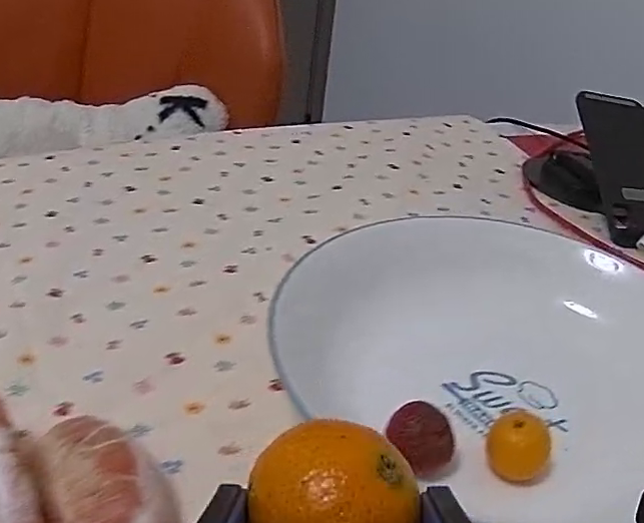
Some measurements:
- the spot at pixel (148, 169) depth: 19.0 inches
- which nearer the spot at pixel (268, 511) vs the spot at pixel (374, 215): the spot at pixel (268, 511)
- the spot at pixel (229, 81) depth (from camera): 28.4 inches
- the spot at pixel (373, 91) / the spot at pixel (268, 511) distance: 64.8 inches
- direct distance the spot at pixel (229, 81)–the spot at pixel (374, 215): 13.3 inches
- range to the spot at pixel (373, 91): 67.6 inches
- the spot at pixel (230, 164) depth: 19.6 inches
- line length the spot at pixel (148, 169) to the spot at pixel (230, 164): 2.2 inches
